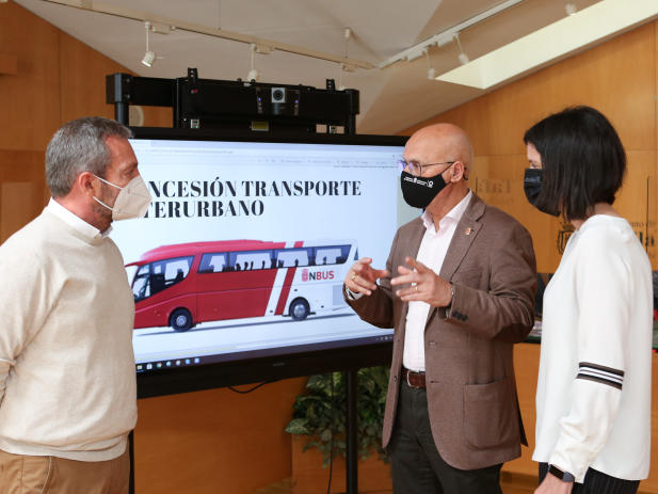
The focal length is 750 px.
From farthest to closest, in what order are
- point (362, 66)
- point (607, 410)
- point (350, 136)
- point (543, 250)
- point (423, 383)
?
point (543, 250)
point (362, 66)
point (350, 136)
point (423, 383)
point (607, 410)

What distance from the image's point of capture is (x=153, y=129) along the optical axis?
8.60 ft

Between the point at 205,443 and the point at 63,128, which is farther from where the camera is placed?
the point at 205,443

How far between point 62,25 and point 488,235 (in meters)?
4.76

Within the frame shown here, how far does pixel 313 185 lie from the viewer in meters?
3.01

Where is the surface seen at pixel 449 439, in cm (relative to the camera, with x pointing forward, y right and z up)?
(220, 35, -56)

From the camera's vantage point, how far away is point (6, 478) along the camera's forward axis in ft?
6.04

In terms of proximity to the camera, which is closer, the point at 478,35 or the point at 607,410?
the point at 607,410

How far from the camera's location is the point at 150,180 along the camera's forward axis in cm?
263

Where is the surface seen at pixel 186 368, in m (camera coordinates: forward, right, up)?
(2.76, -0.52, -0.45)

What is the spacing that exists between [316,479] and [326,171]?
1.68m

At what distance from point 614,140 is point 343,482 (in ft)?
8.82

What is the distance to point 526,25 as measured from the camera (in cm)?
590

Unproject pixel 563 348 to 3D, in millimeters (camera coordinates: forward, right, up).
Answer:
(1655, 518, -223)

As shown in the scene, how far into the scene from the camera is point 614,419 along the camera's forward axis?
1.59 meters

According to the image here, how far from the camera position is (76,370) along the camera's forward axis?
184 cm

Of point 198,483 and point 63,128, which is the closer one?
point 63,128

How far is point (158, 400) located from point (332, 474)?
116 centimetres

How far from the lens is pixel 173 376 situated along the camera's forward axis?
272cm

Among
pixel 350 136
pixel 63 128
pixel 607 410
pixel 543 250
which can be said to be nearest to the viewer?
pixel 607 410

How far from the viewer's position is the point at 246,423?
11.6 feet

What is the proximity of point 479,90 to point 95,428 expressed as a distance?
6.56 metres

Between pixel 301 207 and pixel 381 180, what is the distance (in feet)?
1.33
